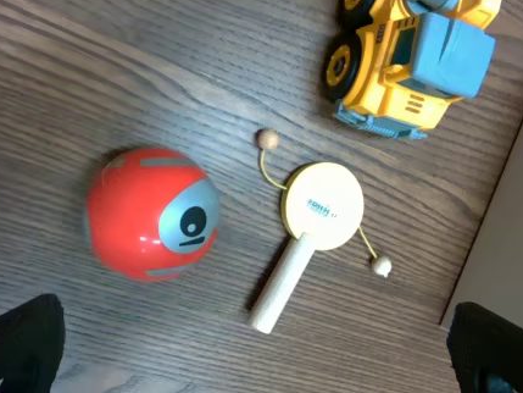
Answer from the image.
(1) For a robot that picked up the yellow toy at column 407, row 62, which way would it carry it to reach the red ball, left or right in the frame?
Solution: Left
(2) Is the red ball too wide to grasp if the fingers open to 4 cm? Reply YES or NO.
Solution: YES
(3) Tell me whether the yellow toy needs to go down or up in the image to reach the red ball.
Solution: Down
